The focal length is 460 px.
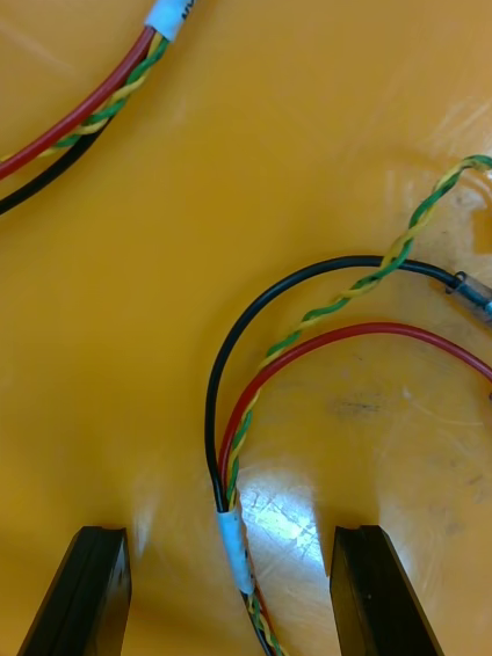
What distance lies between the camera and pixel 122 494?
0.10m

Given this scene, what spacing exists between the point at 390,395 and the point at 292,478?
0.03 m

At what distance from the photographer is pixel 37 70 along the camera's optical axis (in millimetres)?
67

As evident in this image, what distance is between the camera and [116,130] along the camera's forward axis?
0.07 meters

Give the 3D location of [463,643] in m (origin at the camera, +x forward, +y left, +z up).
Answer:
(0.116, -0.054, -0.078)

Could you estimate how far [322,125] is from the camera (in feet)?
0.23

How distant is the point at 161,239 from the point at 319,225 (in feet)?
0.09

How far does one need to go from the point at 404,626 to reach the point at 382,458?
2.9 centimetres

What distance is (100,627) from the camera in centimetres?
7.9

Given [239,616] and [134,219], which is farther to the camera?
[239,616]

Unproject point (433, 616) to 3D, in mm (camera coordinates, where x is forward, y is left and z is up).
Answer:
(112, -45, -69)

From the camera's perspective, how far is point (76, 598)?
81 millimetres

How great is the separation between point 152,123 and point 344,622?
100 millimetres

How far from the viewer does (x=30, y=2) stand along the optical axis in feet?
0.21

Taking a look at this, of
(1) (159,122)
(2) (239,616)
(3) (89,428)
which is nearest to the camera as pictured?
(1) (159,122)

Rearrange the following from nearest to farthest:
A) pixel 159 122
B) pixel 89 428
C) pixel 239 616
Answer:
pixel 159 122 < pixel 89 428 < pixel 239 616

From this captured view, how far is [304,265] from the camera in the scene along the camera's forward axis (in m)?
0.08

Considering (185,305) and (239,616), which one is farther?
(239,616)

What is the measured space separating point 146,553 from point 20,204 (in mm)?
79

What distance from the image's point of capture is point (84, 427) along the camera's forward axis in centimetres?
9.1

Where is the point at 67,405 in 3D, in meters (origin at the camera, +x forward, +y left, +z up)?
(0.089, 0.035, -0.015)

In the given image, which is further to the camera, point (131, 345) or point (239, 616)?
point (239, 616)

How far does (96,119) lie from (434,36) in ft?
0.17
